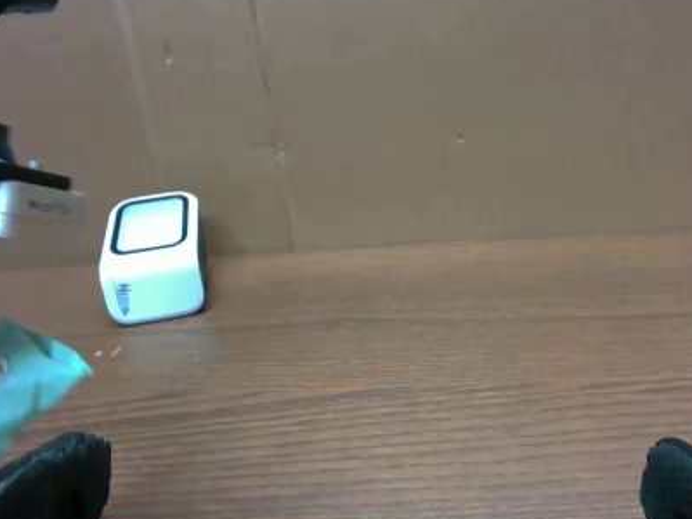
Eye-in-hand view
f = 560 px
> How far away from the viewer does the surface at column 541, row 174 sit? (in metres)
Depth: 0.58 metres.
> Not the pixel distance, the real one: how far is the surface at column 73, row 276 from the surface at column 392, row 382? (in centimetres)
Roughly 44 centimetres.
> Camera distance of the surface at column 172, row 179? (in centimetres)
Looks like 65 centimetres.
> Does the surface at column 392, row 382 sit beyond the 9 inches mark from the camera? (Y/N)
Y
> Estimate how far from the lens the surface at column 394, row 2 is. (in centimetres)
Approximately 53 centimetres.
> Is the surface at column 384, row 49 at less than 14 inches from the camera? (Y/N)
N
